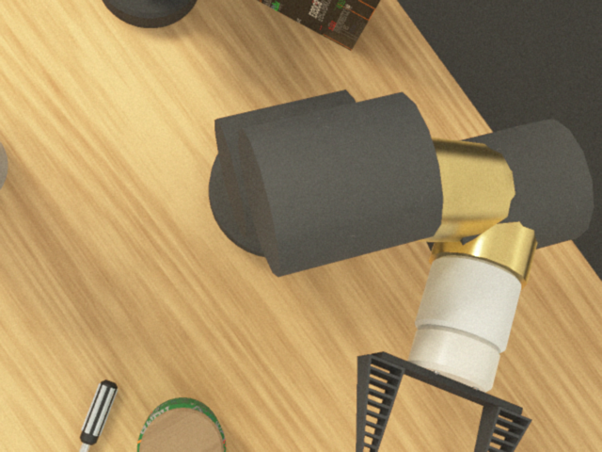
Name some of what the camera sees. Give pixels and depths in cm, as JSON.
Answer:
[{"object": "screwdriver", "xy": [98, 413], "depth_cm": 76.1}]

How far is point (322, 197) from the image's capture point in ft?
1.663

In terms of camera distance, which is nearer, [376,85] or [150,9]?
[150,9]

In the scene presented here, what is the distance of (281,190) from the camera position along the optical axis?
503mm

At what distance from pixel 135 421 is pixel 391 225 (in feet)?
1.245

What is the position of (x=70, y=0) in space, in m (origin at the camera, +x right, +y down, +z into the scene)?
(-0.232, -0.226, 0.829)

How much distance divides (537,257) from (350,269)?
200 millimetres

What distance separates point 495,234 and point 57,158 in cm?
43.1

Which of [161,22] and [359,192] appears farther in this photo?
[161,22]

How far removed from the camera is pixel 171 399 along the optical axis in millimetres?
773

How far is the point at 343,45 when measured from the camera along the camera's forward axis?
0.859 meters

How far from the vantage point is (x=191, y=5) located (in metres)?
0.829

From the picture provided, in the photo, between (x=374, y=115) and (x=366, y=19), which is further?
(x=366, y=19)

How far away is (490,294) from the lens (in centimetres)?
61.6

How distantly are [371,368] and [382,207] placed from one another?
5.57 inches

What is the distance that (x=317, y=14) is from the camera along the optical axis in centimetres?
82.0

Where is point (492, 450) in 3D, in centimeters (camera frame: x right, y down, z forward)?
(14.5, 17.0, 62.5)

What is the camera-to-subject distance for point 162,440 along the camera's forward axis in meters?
0.678
